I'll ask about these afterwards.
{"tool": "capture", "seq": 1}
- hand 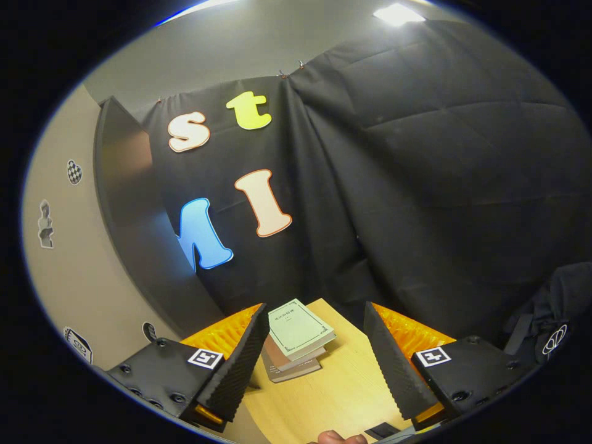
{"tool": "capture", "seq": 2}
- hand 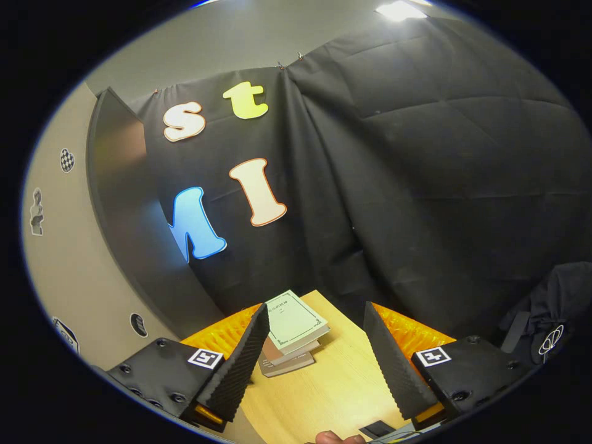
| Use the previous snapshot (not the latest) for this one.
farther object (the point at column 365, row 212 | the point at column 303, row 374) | point at column 365, row 212 |
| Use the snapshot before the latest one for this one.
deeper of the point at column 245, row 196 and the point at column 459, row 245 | point at column 245, row 196 |
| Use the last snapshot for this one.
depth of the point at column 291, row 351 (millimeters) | 428 |
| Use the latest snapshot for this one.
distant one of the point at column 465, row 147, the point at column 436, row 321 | point at column 436, row 321 |
